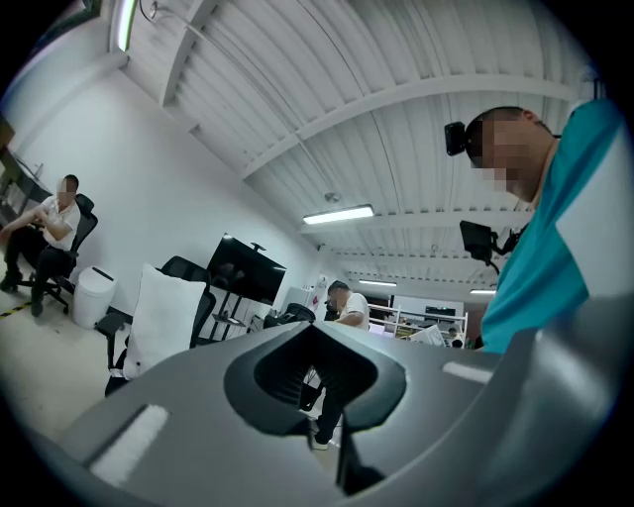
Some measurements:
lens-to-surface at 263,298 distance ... 2.25 m
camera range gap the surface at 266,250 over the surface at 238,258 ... 0.86 m
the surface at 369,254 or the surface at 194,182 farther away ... the surface at 369,254
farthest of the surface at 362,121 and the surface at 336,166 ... the surface at 336,166
